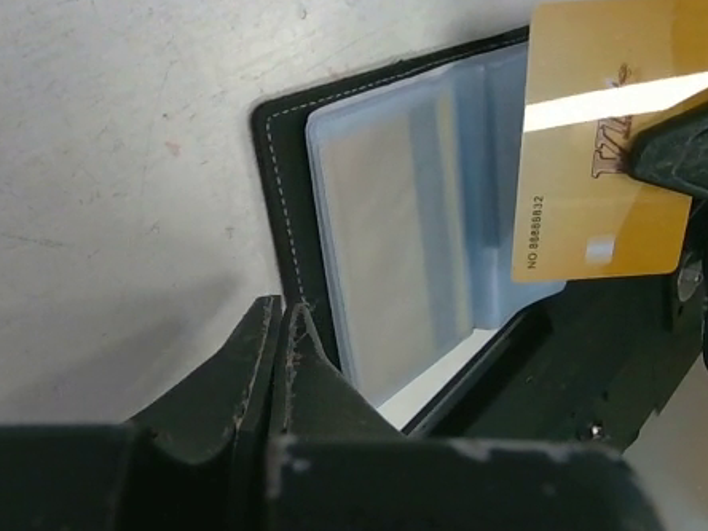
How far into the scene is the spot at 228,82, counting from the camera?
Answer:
151 millimeters
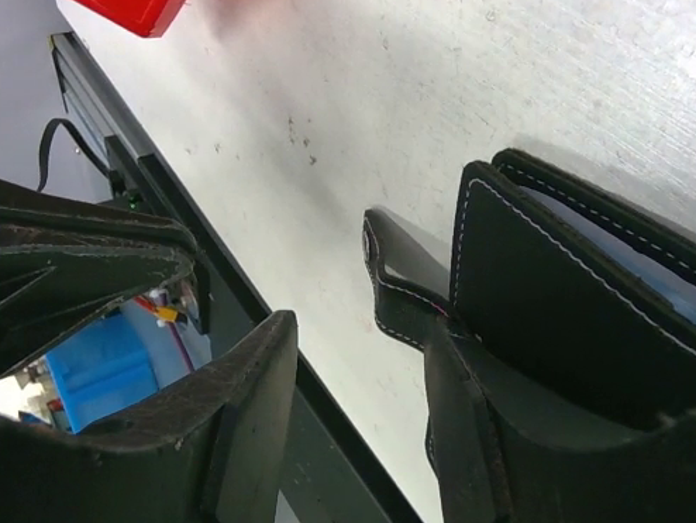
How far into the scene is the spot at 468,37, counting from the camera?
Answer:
129 millimeters
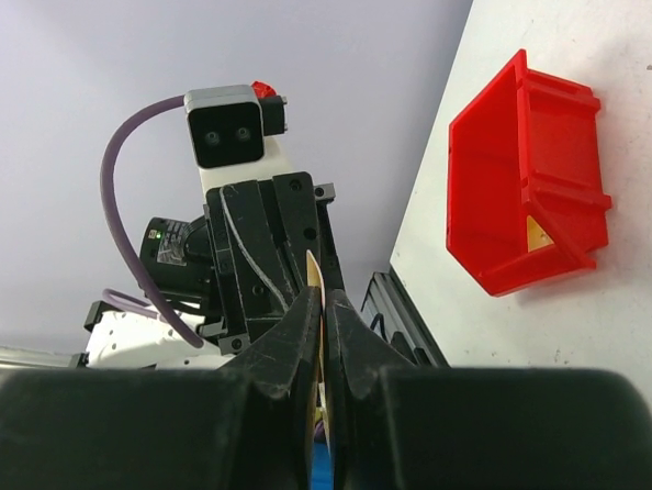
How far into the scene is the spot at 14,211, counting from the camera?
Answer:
724 millimeters
